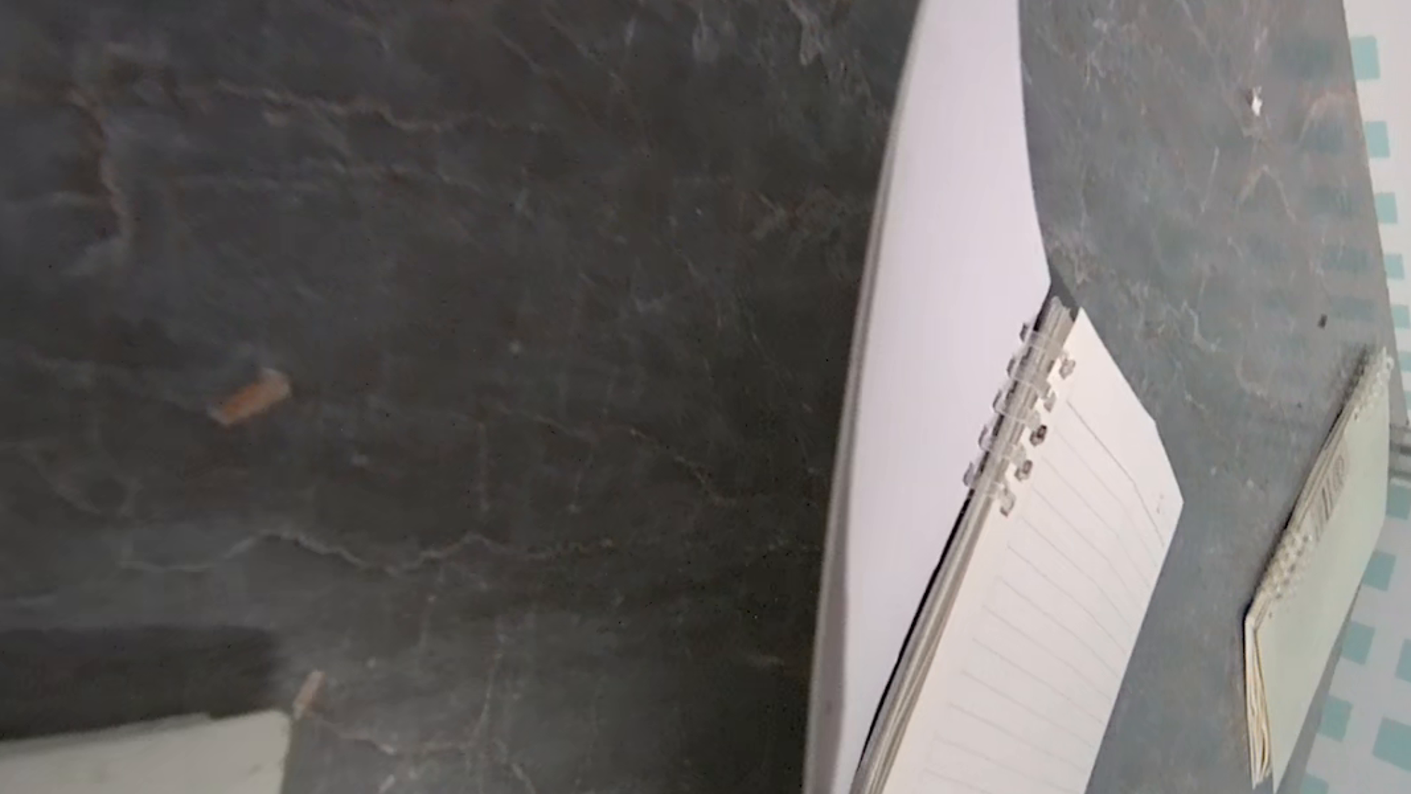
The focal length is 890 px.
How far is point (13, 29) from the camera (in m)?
0.09
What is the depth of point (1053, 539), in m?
0.26
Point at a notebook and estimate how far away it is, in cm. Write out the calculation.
Location: (1320, 560)
Edge pixels: (1248, 740), (1392, 371)
Apparent size = √((1392 − 1248)² + (740 − 371)²) = 396 px
Real size ≈ 23.6 cm
Depth = focal length × real size ÷ apparent size = 890 × 23.6 ÷ 396 = 53.0 cm
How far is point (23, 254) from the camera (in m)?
0.09
